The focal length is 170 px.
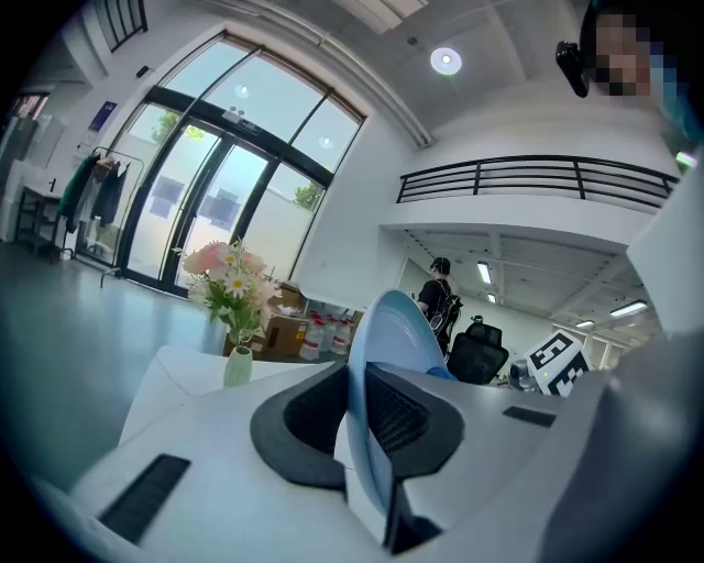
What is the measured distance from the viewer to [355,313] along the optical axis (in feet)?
9.431

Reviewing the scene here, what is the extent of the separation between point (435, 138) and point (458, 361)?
4430mm

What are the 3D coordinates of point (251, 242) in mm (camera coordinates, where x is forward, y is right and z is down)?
(2179, -1476, -560)

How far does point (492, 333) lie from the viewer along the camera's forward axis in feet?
3.828

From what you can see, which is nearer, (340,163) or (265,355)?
(265,355)

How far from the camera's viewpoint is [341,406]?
95 mm

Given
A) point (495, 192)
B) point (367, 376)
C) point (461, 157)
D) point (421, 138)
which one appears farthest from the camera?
point (421, 138)

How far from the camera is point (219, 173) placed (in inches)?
66.39

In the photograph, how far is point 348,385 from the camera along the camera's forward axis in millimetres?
98

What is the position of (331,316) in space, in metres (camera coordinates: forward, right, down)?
(2.412, -0.309, 0.525)

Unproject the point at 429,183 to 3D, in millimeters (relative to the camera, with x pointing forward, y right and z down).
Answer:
(2740, 1466, -1866)

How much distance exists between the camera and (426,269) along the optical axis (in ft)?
14.449

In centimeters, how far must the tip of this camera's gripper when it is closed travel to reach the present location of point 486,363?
160.6

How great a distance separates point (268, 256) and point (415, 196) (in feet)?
9.375

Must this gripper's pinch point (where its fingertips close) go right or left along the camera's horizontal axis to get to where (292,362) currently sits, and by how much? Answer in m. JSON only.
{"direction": "left", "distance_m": 0.698}

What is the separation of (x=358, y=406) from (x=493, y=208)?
2.564m

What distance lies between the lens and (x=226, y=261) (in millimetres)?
179

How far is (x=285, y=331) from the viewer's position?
5.627 ft

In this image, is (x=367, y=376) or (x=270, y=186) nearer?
(x=367, y=376)

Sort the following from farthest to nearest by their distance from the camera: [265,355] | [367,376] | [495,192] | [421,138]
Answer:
[421,138] → [495,192] → [265,355] → [367,376]

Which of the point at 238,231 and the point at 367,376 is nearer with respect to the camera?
the point at 367,376

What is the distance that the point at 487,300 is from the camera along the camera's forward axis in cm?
460.0

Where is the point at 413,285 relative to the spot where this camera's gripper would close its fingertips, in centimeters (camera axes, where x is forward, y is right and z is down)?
(421.9, 162.1, 7.2)

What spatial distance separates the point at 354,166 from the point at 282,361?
3.165 m

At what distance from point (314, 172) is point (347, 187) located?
23.92 inches

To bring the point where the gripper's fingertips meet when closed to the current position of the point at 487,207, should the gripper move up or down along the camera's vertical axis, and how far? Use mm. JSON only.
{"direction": "up", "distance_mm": 1006}

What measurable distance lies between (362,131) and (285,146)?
1.521 m
